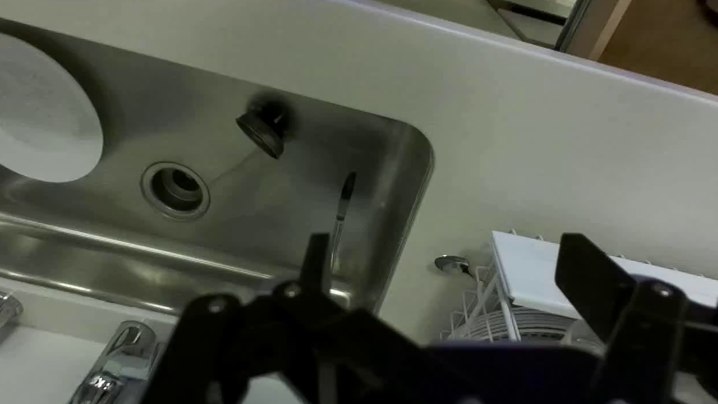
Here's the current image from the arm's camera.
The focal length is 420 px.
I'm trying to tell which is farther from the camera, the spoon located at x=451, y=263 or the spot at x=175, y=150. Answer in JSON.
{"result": "spot at x=175, y=150"}
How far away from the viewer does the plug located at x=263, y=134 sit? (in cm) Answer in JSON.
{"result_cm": 58.5}
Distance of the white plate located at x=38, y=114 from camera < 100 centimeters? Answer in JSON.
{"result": true}
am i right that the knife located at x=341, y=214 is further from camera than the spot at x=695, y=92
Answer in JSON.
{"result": true}
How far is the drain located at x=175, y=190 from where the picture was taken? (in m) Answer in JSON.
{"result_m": 0.742}
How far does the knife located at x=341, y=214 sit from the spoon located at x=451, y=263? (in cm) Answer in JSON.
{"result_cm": 22.2}
